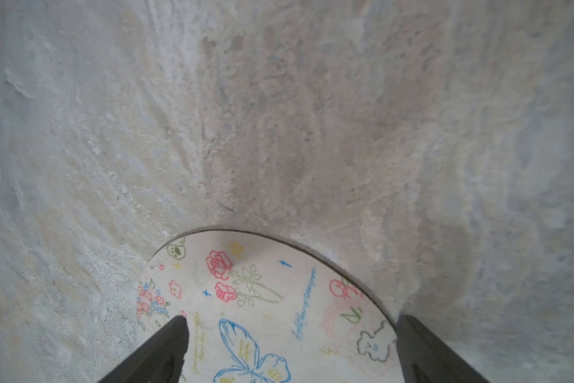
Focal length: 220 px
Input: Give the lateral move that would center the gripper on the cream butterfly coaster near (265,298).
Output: Left 1.4 centimeters
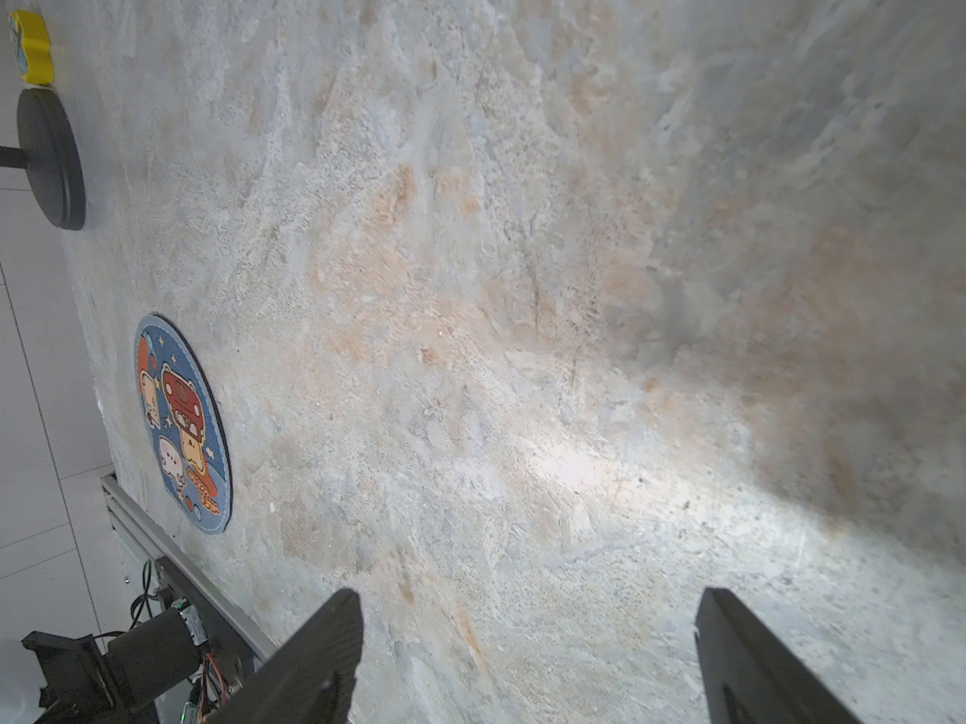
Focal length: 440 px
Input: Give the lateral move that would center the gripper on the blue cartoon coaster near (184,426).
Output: Left 29.8 centimeters
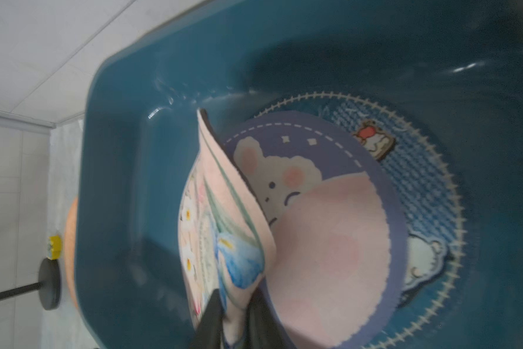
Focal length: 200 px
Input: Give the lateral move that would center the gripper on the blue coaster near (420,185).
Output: Right 10.5 centimeters
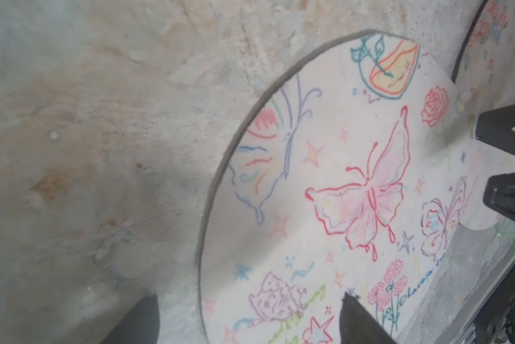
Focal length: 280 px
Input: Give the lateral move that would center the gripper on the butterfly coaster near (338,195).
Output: Right 3.7 centimeters
